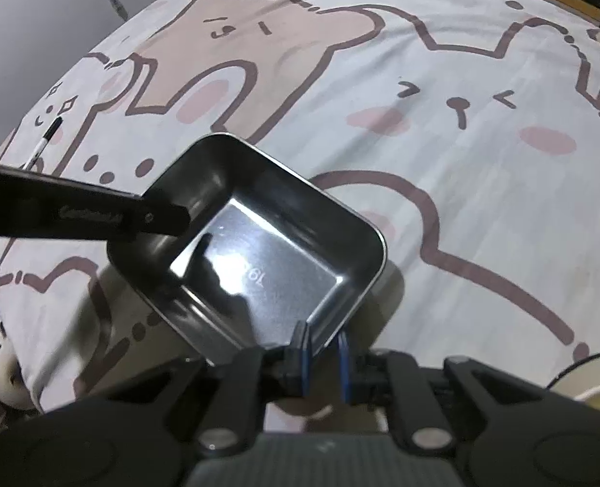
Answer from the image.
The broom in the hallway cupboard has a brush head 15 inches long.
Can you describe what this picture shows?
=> A gripper is positioned near a shiny rectangular metal tray on a surface covered with a cartoon animal cloth, with a dark handle-like object reaching in from the left.
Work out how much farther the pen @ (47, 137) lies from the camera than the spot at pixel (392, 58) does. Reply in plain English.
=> Looks like 7 cm.
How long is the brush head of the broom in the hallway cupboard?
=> The broom's brush head is 15 inches long.
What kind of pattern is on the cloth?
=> It has cartoon animals with pink cheeks and thick brown outlines.
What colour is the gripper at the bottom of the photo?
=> Black or dark grey
